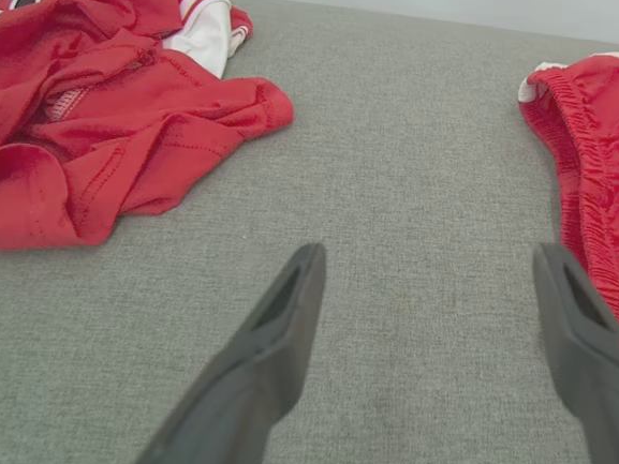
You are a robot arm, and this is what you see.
The distance between the camera and the point at (341, 74) comes out to 0.351m.
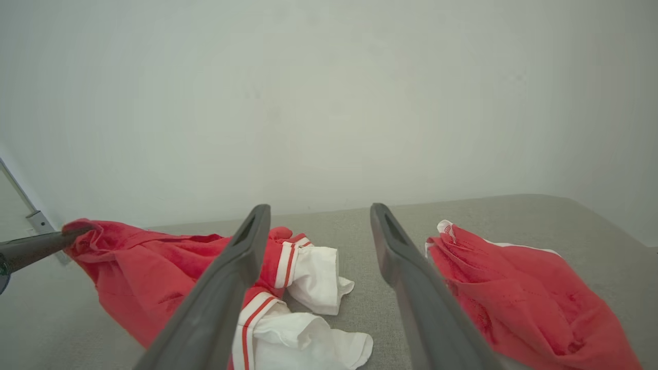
The distance between the camera and the point at (464, 265) comes out to 0.232m.
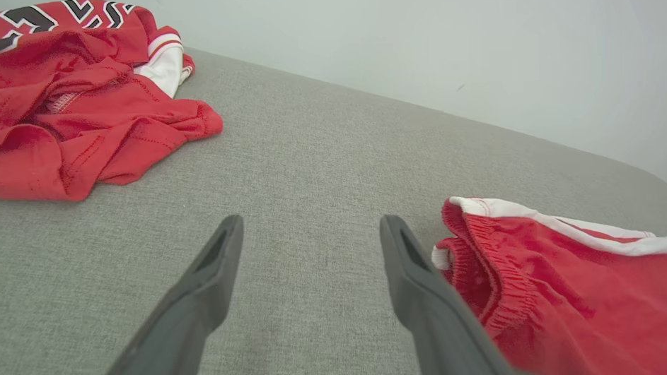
The distance between the camera and the point at (133, 270) comes out to 0.184m.
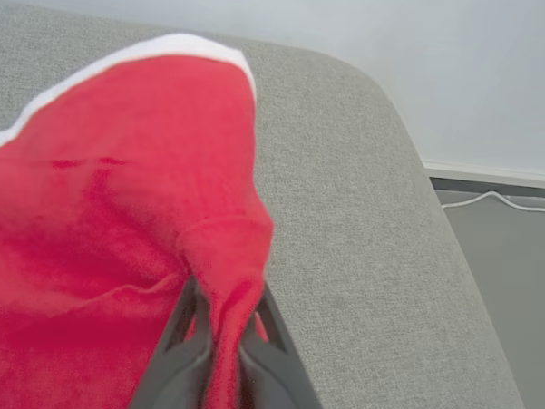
The distance between the camera and the point at (372, 272) comes out to 0.282m.
